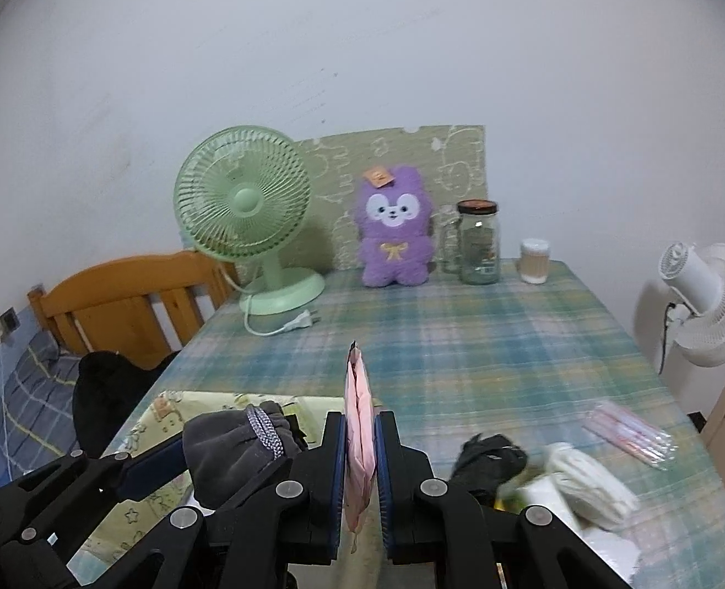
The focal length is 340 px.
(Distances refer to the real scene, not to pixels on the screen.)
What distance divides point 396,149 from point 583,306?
0.43 m

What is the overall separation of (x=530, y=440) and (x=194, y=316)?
0.78 m

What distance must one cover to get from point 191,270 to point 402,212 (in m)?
0.49

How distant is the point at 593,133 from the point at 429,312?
1.715 feet

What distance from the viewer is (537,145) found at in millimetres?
558

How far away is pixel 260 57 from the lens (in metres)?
0.53

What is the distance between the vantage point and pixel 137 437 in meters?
0.21

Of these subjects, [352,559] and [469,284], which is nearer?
[352,559]

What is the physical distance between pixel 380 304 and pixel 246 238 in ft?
0.78

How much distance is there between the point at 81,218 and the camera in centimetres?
70.3

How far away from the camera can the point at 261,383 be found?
40.5cm

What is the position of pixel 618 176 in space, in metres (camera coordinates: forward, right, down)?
(0.543, 0.543, -0.275)

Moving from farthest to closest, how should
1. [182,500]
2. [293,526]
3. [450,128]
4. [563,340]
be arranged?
[450,128], [563,340], [182,500], [293,526]

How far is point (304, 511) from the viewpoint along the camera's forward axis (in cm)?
6.8

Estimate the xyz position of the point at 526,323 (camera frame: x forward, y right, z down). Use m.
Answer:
(0.445, 0.235, 0.037)

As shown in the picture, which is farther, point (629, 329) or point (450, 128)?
point (629, 329)

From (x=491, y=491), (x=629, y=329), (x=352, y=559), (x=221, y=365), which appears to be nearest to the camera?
(x=352, y=559)

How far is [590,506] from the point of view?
0.451 feet

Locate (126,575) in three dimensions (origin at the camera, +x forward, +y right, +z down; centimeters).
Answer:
(3.6, -4.7, 5.3)

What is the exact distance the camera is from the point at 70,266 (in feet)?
2.54

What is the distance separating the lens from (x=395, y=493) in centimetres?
7.3

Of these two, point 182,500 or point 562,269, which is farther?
point 562,269

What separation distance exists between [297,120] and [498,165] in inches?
15.50
